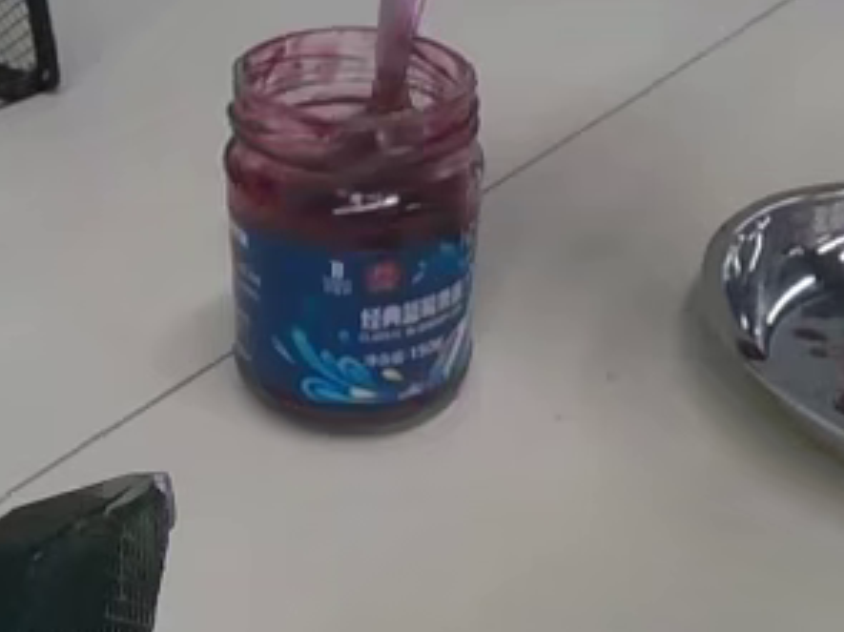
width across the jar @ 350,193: 5.2 cm.
